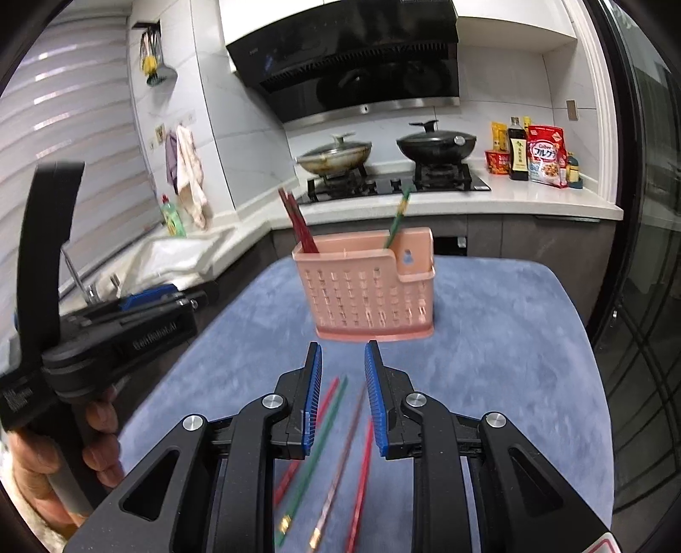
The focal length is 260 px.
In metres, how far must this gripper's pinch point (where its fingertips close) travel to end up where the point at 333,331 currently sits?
0.284

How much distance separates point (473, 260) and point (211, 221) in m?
0.974

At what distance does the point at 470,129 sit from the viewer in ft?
3.332

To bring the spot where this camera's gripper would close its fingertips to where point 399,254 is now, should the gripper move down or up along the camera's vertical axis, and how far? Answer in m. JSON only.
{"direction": "up", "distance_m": 0.082}

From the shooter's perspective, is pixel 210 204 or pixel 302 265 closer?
pixel 302 265

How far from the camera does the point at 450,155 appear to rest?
0.809 meters

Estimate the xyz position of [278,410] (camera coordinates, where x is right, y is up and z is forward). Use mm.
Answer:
(-20, -39, 74)

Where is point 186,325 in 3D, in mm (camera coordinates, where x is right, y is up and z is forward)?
(-78, -20, 115)

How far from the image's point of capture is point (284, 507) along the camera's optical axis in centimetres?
20.0

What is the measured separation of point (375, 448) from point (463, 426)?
0.741 ft

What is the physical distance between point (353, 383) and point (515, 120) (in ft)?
3.648

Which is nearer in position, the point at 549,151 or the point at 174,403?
the point at 174,403

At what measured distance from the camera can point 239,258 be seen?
789 mm

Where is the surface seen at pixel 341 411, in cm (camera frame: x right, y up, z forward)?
(-0.1, -15.5, 30.1)

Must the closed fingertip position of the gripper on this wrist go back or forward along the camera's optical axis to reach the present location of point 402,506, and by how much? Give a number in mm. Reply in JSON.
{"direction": "forward", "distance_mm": 58}

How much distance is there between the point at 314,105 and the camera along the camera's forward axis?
105.6 cm

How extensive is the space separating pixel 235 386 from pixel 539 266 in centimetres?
63.3

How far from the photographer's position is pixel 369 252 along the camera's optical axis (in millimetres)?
318

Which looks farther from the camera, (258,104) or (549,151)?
(258,104)

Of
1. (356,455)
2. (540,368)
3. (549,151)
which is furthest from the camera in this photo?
(549,151)

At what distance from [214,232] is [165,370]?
1.973ft

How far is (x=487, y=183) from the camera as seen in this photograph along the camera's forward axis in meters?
0.841

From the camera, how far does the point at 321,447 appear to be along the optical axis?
10.34 inches

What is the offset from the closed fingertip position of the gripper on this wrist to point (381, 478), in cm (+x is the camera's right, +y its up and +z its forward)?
(4.0, -16.4, 9.0)

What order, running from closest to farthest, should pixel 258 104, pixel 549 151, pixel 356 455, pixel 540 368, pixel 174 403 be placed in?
1. pixel 356 455
2. pixel 540 368
3. pixel 174 403
4. pixel 549 151
5. pixel 258 104

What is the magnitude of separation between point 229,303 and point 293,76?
989 mm

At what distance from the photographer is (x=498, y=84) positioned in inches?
32.45
